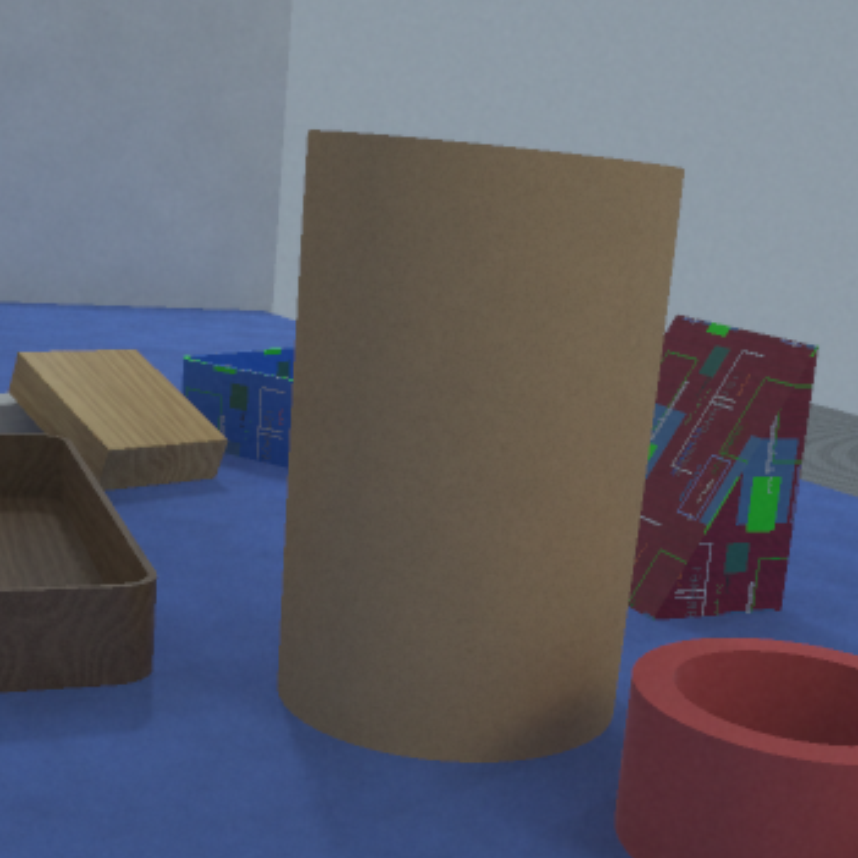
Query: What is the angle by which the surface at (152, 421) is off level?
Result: about 22 degrees
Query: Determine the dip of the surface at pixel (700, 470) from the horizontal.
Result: about 60 degrees
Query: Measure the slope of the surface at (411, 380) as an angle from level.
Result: about 89 degrees
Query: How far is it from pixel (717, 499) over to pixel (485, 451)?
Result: about 23 cm
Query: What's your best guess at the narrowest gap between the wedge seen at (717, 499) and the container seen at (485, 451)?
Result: about 8 cm
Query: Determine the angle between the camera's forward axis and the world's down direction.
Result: about 80 degrees
